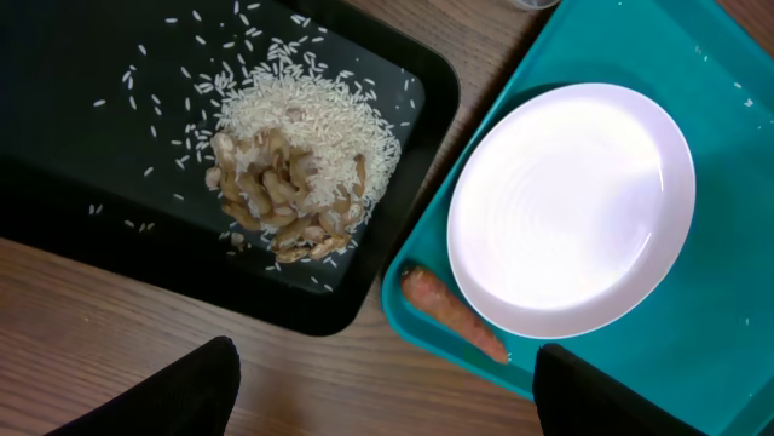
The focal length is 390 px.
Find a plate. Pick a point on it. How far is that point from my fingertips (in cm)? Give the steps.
Where the fingertips would meet: at (383, 358), depth ≈ 9.5 cm
Plate: at (571, 206), depth ≈ 28.7 cm
Ahead = object depth − fingertip depth = 28.7 − 9.5 = 19.2 cm
Right of the fingertips ≈ 13.5 cm
Down from the fingertips ≈ -4.3 cm
Total distance = √(ahead² + right² + down²) = √(19.2² + 13.5² + (-4.3)²) = 23.9 cm
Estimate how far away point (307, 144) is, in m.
0.239
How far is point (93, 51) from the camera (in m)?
0.220
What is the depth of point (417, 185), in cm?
24.0
